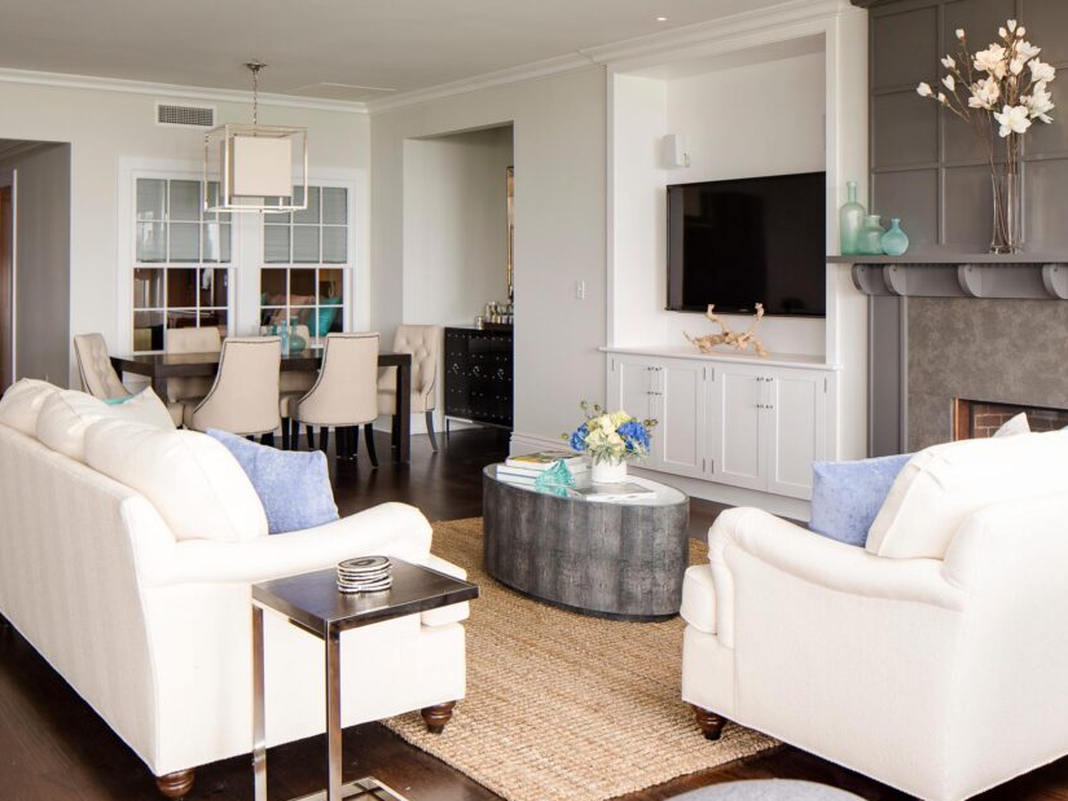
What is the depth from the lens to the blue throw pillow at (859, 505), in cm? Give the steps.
Edge pixels: (812, 464), (906, 464)
Physical size across the view ≈ 23.0 cm
Size in pixels = 906 - 812 = 94 px
Focal length ≈ 1310 px
Distance from the camera = focal length * physical size / size in pixels = 1310 * 23.0 / 94 = 320.5 cm
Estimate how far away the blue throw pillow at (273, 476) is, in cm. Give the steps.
Edge pixels: (206, 432), (339, 517)
Physical size across the view ≈ 41.3 cm
Size in pixels = sqrt((339 - 206)^2 + (517 - 432)^2) = 158 px
Distance from the camera = focal length * physical size / size in pixels = 1310 * 41.3 / 158 = 342.4 cm
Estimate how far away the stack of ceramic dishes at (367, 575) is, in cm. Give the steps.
Edge pixels: (336, 575), (392, 575)
Physical size across the view ≈ 12.4 cm
Size in pixels = 392 - 336 = 56 px
Distance from the camera = focal length * physical size / size in pixels = 1310 * 12.4 / 56 = 290.1 cm
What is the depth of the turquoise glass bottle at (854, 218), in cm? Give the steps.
Edge pixels: (854, 181), (847, 256)
Physical size across the view ≈ 37.1 cm
Size in pixels = sqrt((854 - 847)^2 + (256 - 181)^2) = 75 px
Distance from the camera = focal length * physical size / size in pixels = 1310 * 37.1 / 75 = 648.0 cm
